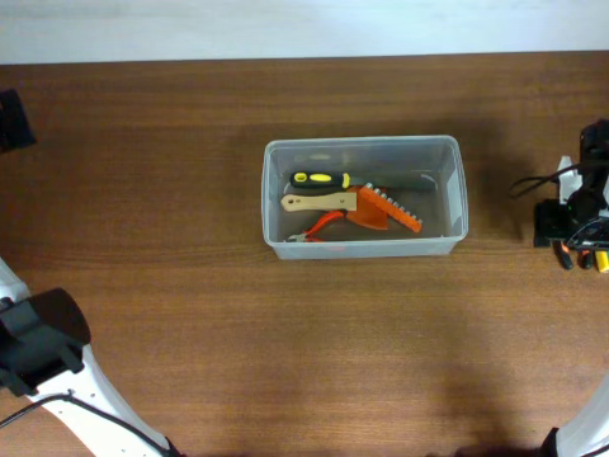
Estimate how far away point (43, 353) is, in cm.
53.5
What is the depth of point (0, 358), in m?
0.523
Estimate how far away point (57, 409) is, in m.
0.573
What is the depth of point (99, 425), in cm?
60.0
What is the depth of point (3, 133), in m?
0.638
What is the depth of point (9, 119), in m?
0.659
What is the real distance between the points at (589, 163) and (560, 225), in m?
0.160
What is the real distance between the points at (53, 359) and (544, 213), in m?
0.664
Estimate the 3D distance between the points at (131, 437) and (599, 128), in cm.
69.3
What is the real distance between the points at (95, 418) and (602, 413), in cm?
52.3
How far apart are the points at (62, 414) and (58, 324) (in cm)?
12.7
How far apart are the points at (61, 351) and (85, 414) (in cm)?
8.7
